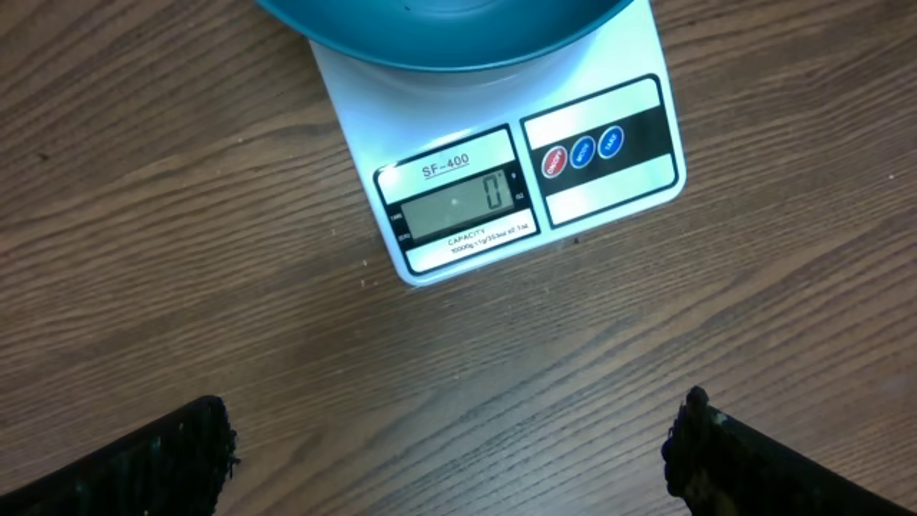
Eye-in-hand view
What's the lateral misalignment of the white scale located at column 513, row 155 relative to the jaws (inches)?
1.0 in to the right
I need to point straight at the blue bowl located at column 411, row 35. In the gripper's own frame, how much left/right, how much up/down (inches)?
0.8 in to the left, 2.8 in up
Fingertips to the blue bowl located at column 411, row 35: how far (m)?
0.163 m
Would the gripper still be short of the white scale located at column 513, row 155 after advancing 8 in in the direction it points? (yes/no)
no
